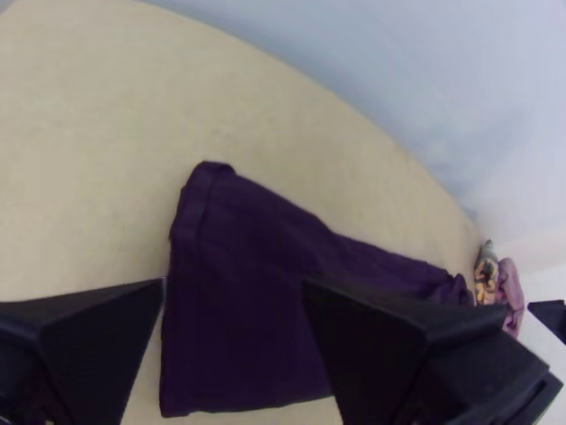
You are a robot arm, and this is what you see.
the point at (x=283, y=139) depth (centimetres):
27
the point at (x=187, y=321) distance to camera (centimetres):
17
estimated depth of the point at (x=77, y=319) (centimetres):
5
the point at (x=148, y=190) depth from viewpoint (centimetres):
18
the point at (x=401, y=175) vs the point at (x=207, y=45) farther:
point at (x=401, y=175)
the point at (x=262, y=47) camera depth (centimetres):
31
